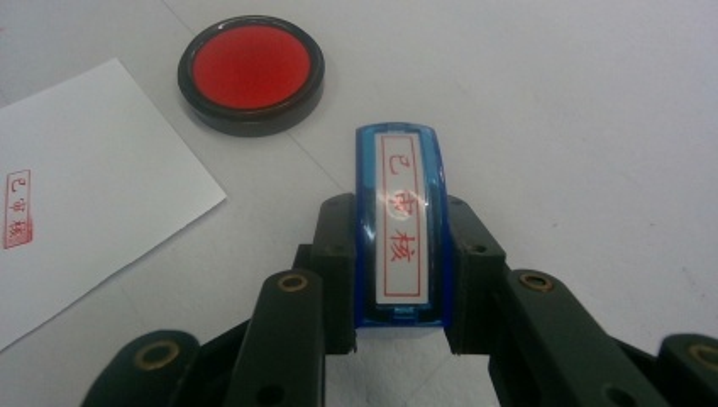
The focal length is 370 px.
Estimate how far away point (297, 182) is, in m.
0.163
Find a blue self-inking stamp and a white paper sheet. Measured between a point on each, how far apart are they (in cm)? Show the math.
Blue self-inking stamp: pixel (402, 295), depth ≈ 8.5 cm
White paper sheet: pixel (109, 182), depth ≈ 15.7 cm
Gap in the image plane ≈ 12.1 cm
Depth gap = 15.7 - 8.5 = 7.2 cm
Distance = √(gap in the image plane² + depth gap²) = √(12.1² + 7.2²) = 14.1 cm
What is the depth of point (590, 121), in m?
0.188
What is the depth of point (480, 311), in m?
0.078
